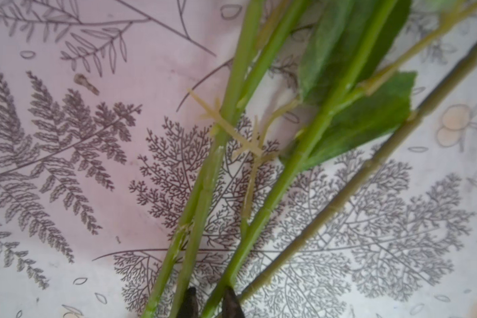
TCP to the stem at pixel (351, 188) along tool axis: 1.6 cm
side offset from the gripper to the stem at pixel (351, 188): right: 5.8 cm
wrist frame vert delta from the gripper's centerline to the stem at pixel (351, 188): up: 4.0 cm
